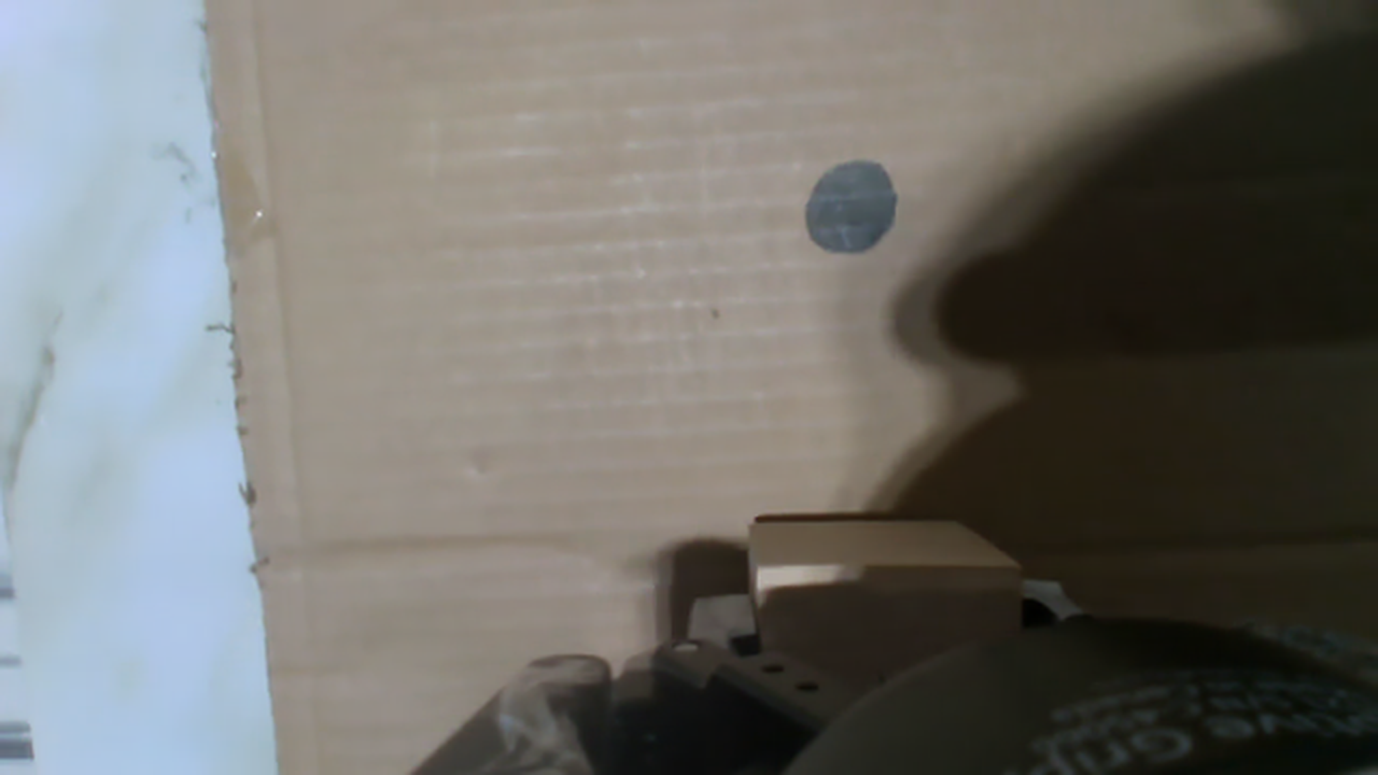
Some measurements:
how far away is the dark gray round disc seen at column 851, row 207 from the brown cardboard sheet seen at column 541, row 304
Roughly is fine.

0.08 m.

